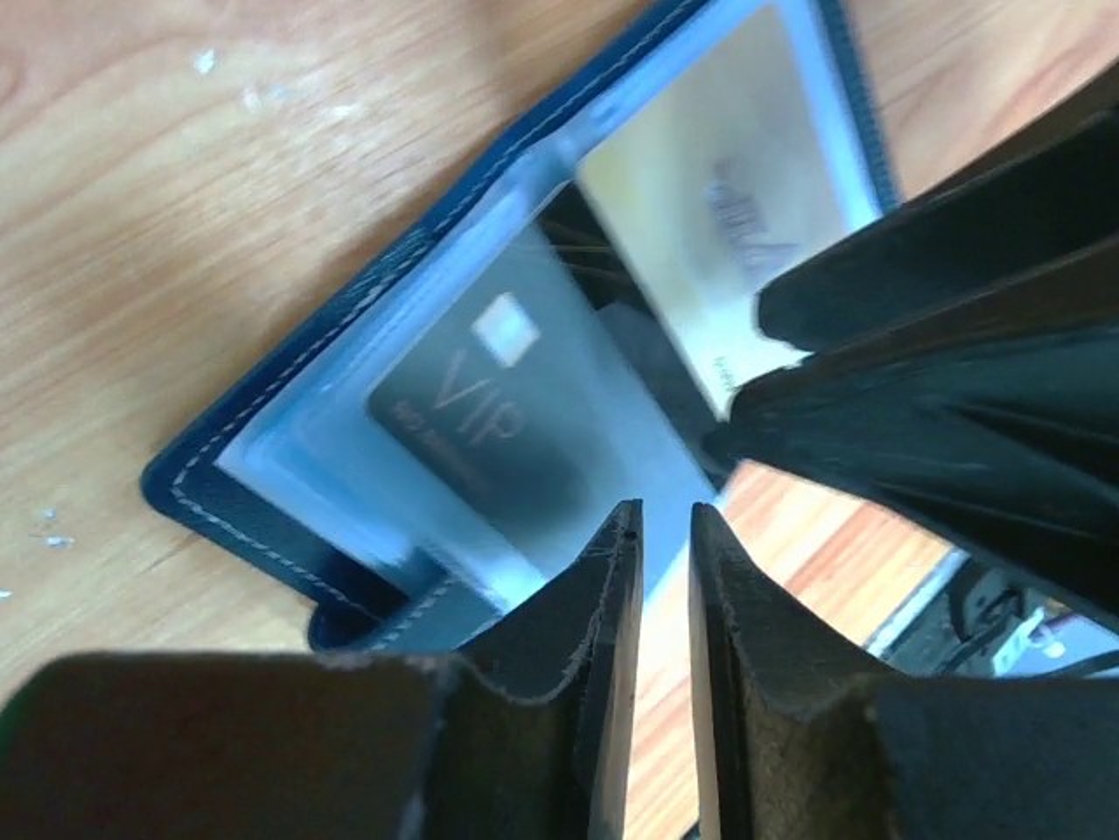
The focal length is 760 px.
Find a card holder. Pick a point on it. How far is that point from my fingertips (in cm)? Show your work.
Where the fingertips would meet: pixel (663, 516), depth ≈ 14.9 cm
Card holder: pixel (495, 392), depth ≈ 13.4 cm
Forward = object depth - fingertip depth = 13.4 - 14.9 = -1.5 cm
Right of the fingertips ≈ -3.0 cm
Down from the fingertips ≈ -2.3 cm
Straight-line distance = √(forward² + right² + down²) = √((-1.5)² + (-3.0)² + (-2.3)²) = 4.1 cm
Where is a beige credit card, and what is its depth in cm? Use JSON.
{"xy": [705, 184], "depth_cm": 15.0}
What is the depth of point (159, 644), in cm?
12.6
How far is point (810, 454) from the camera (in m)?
0.126
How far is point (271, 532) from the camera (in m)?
0.126
